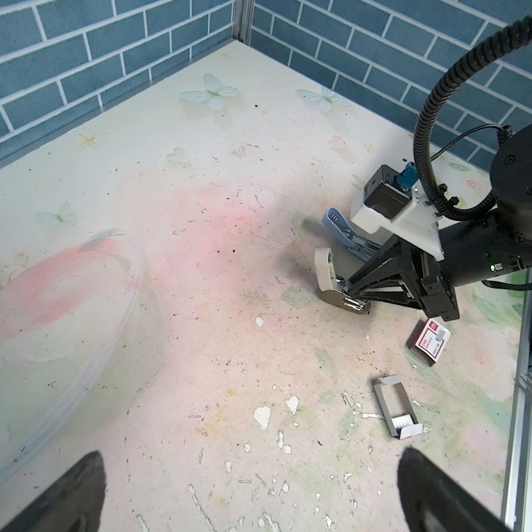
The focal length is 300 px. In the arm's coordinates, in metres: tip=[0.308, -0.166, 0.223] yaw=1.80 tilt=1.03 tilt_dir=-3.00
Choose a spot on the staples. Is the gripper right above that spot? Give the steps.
Staples: at (403, 420)
Going straight down, the gripper lands at: (212, 481)
Gap right in the picture: about 0.203 m
Gap up in the picture: about 0.050 m
Picture right, in the arm's axes = (cos(yaw), sin(yaw)) = (cos(1.80), sin(1.80)) = (-0.227, 0.974)
Picture up, in the arm's axes = (-sin(yaw), cos(yaw)) = (-0.974, -0.227)
Move = gap right * picture right + gap up * picture up = 0.203 * (-0.227, 0.974) + 0.050 * (-0.974, -0.227) = (-0.095, 0.186) m
Target = tip + move = (0.308, -0.166) + (-0.095, 0.186) = (0.213, 0.020) m
Length of the move = sqrt((-0.095)^2 + 0.186^2) = 0.209 m
Lined up (within 0.02 m)? 0.209 >= 0.02, so no
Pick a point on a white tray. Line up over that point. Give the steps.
White tray: at (35, 381)
Going straight down, the gripper lands at: (212, 481)
Gap right in the picture: about -0.176 m
Gap up in the picture: about 0.080 m
Picture right, in the arm's axes = (cos(yaw), sin(yaw)) = (cos(1.80), sin(1.80)) = (-0.227, 0.974)
Picture up, in the arm's axes = (-sin(yaw), cos(yaw)) = (-0.974, -0.227)
Move = gap right * picture right + gap up * picture up = -0.176 * (-0.227, 0.974) + 0.080 * (-0.974, -0.227) = (-0.038, -0.190) m
Target = tip + move = (0.308, -0.166) + (-0.038, -0.190) = (0.270, -0.356) m
Length of the move = sqrt((-0.038)^2 + (-0.190)^2) = 0.194 m
Lined up before moving (within 0.02 m)? 0.194 >= 0.02, so no
